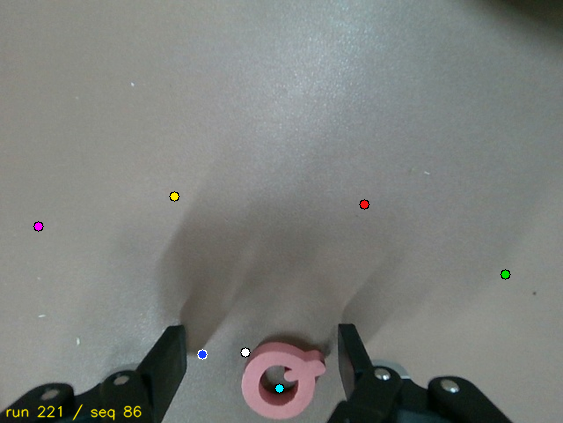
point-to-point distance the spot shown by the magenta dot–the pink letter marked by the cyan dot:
5.2 inches.
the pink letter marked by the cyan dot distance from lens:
6.3 inches.
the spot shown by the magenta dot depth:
6.0 inches.
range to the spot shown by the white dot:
6.2 inches.
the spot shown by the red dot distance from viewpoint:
5.9 inches.
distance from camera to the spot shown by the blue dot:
6.2 inches.
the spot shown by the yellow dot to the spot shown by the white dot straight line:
3.1 inches.
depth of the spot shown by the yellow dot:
5.9 inches.
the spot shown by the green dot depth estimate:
6.0 inches.
